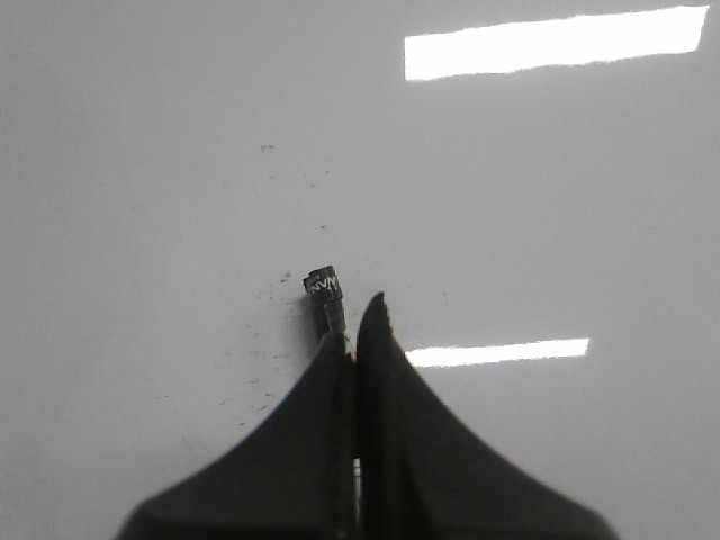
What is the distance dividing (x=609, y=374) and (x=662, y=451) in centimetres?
5.1

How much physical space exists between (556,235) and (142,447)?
28.7 cm

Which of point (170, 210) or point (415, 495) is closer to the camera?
point (415, 495)

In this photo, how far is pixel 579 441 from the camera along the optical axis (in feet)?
1.076

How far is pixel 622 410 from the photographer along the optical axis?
0.332 m

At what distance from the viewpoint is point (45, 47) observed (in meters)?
0.395

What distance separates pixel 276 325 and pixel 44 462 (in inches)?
6.13

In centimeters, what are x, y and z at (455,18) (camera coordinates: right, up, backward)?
(6.7, 16.2, -39.7)

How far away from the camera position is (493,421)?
33.1 centimetres

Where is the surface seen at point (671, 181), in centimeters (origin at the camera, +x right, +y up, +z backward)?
(20.5, 4.2, -36.7)

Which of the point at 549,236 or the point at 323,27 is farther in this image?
the point at 323,27

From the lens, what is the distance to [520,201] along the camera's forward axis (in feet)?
1.197

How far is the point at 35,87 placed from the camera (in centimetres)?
38.8

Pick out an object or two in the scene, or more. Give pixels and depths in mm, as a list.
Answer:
- short black marker stub (324,296): 321 mm

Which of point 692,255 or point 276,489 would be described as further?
point 692,255

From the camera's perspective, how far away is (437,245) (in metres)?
0.358

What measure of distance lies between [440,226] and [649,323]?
5.57 inches

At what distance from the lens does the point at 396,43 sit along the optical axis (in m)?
0.393
